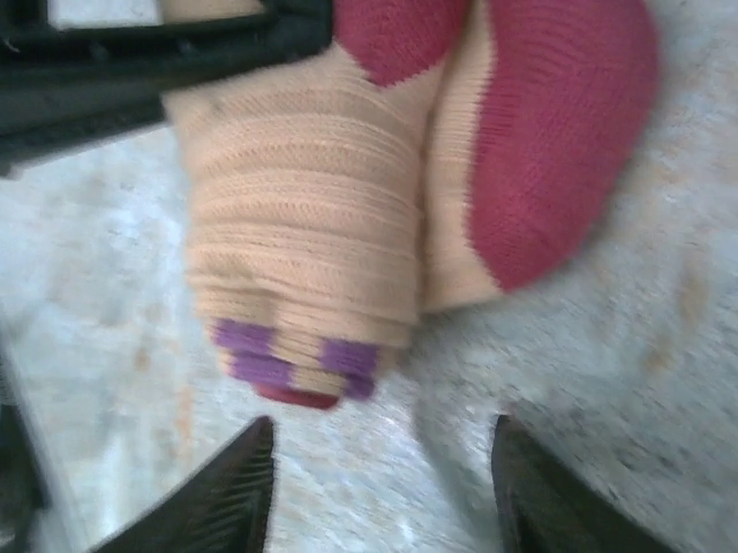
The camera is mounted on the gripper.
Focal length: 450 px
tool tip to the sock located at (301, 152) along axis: 0.02 m
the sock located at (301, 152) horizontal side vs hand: left
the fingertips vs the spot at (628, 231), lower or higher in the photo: lower
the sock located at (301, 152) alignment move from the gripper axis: 0.02 m left and 0.06 m up
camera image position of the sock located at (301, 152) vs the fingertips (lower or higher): higher
